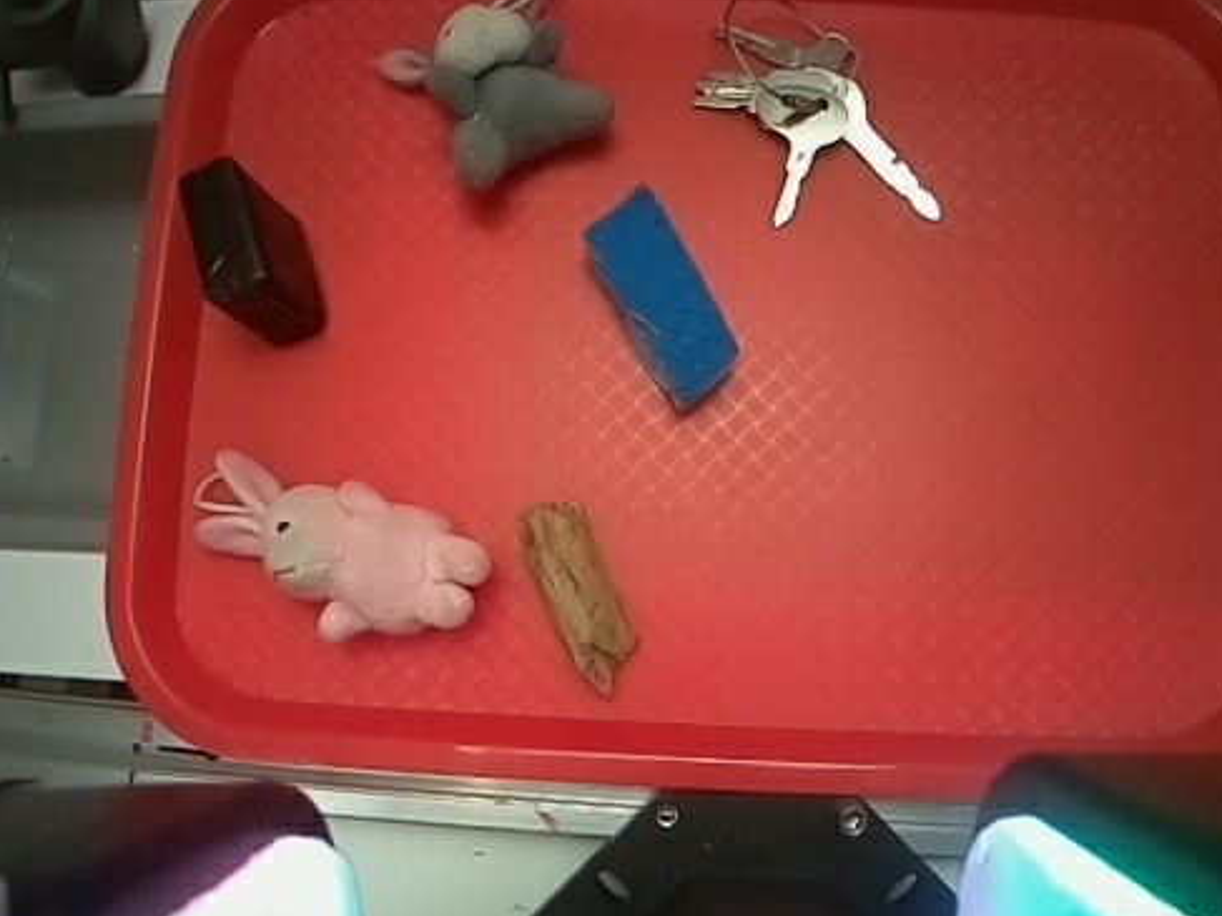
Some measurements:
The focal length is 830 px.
1. Need depth of the box @ x=252, y=252 from the camera. In cm, please. Return JSON.
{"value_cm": 25.6}
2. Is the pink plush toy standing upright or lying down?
Lying down
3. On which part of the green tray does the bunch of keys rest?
The keys rest near the top of the tray, but the tray is red rather than green.
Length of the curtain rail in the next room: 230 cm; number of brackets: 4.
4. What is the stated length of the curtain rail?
The stated length of the curtain rail is 230 cm.
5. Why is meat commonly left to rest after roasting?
Resting allows the juices to settle within the meat, so that fewer are lost when it is carved.
6. How long does the box @ x=252, y=252 measure from end to end? In cm, please. Return JSON.
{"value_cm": 6.3}
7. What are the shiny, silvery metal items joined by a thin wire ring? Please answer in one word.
Keys
